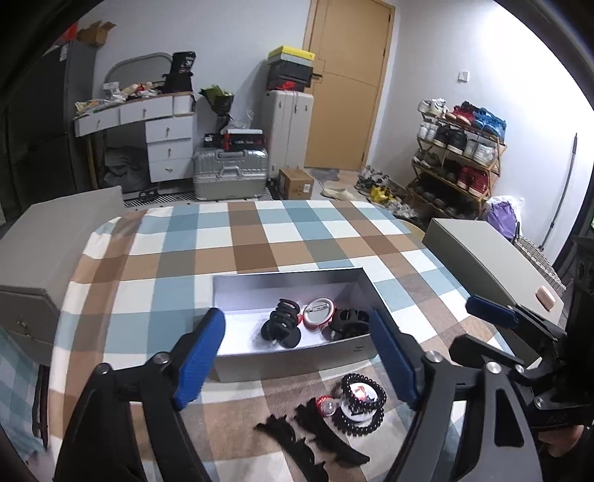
- What distance separates the grey box seen at (297, 357) from the camera? Give it in centimeters. No need to be exact. Number only.
= 19
- what's the gap in depth from pixel (345, 208) to pixel (147, 174)
Give it in centimeters. No need to be exact. Number only.
= 84
- distance from camera to the bench seen at (256, 237)? Give it in centimeters. No need to be exact. Number only.
= 40
- In this image, which is closer: pixel (366, 174) or pixel (422, 175)?
= pixel (422, 175)
- Say which is nearer to the lens: pixel (156, 417) or pixel (401, 395).
= pixel (156, 417)
- What's the z-distance of pixel (271, 237) from the camera? Give it in centimeters. No need to be exact. Number only.
= 41
- What is the Euclidean distance between the bench seen at (256, 237) and the grey box seen at (297, 357)? Give it in centimeters. No need to be exact. Number only.
= 26
- Give the 3D distance separating pixel (366, 174) and pixel (147, 174). Give it in centimeters. No need to be exact. Number only.
= 191
